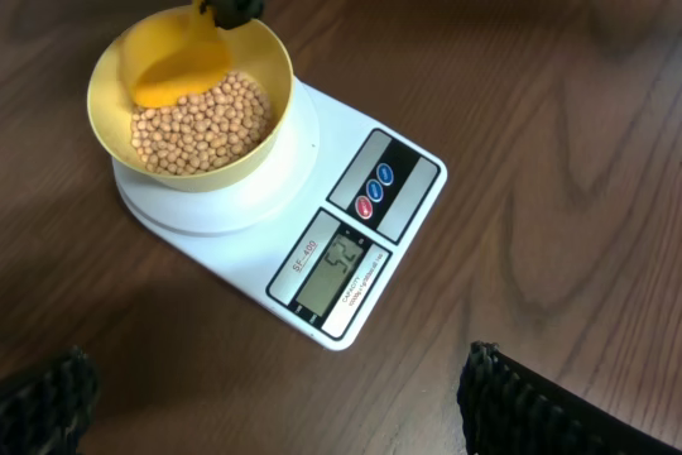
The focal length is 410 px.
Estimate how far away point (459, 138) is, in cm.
30.9
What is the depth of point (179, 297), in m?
0.27
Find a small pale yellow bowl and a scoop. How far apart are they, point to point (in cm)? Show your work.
Small pale yellow bowl: pixel (262, 61), depth ≈ 26.0 cm
Scoop: pixel (174, 54), depth ≈ 25.8 cm
Difference in the image plane ≈ 5.5 cm
Depth difference = 26.0 - 25.8 = 0.2 cm
Straight-line distance = sqrt(difference in the image plane^2 + depth difference^2) = sqrt(5.5^2 + 0.2^2) = 5.5 cm
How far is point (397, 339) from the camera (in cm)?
25.9
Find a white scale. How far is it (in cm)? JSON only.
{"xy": [301, 233], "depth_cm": 26.4}
